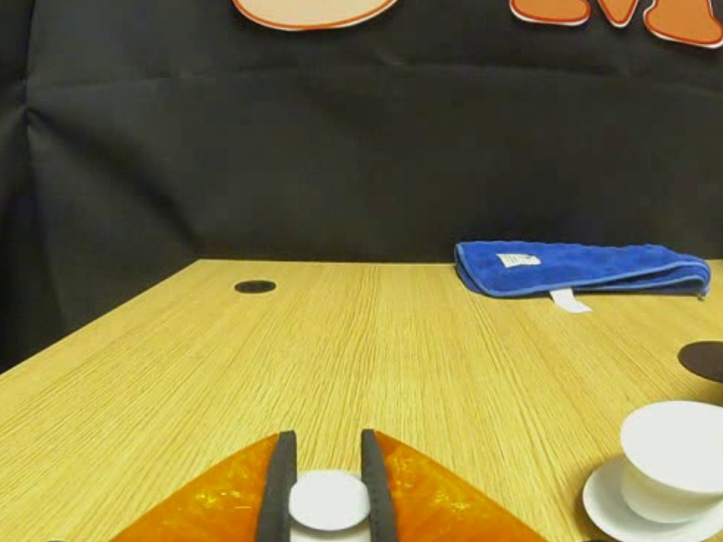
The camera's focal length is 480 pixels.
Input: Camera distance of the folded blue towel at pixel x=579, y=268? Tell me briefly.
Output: Its depth is about 60.1 cm.
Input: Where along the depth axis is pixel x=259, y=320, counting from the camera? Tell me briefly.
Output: Pixel x=259, y=320 sits about 51.4 cm away.
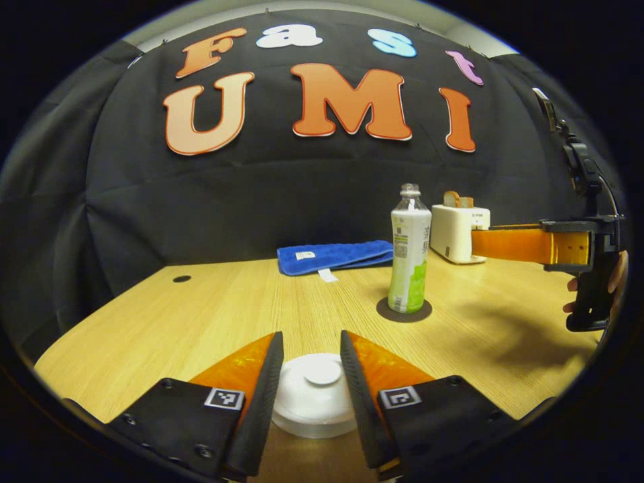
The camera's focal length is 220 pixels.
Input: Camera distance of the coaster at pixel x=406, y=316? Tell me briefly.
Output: Its depth is about 30.9 cm.
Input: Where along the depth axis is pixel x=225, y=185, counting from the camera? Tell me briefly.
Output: Pixel x=225, y=185 sits about 55.9 cm away.
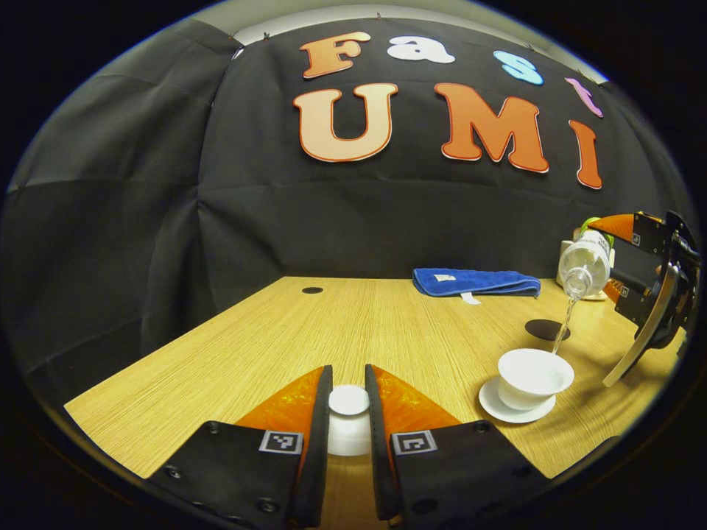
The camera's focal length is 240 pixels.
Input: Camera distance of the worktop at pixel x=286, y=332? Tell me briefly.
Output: Its depth is about 37.5 cm.
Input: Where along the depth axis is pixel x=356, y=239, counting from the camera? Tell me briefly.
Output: Pixel x=356, y=239 sits about 69.2 cm away.
